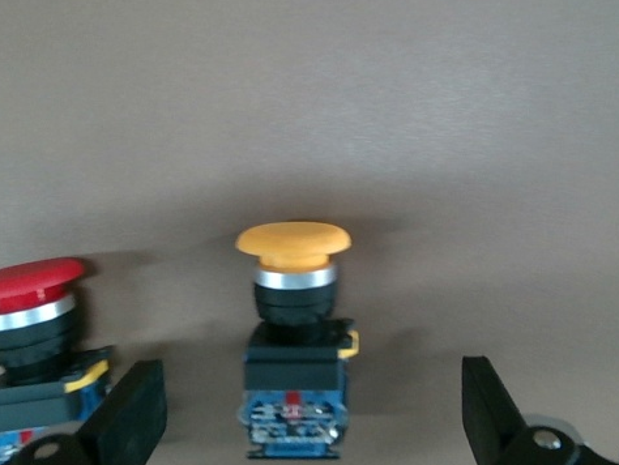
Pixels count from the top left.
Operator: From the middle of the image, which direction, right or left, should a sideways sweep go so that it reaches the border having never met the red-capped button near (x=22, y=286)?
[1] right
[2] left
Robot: 1
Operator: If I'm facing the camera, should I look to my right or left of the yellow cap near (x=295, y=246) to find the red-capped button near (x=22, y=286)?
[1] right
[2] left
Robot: 1
